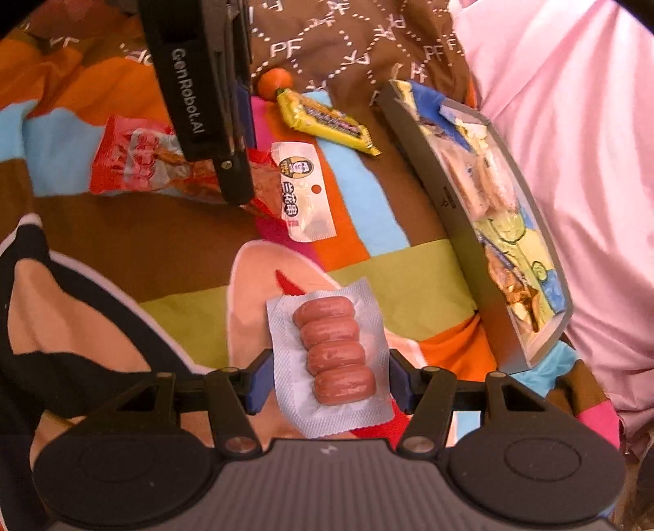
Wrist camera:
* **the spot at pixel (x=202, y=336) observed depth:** 142 mm
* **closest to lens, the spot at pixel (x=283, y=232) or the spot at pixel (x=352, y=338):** the spot at pixel (x=352, y=338)
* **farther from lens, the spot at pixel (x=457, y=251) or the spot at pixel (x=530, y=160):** the spot at pixel (x=530, y=160)
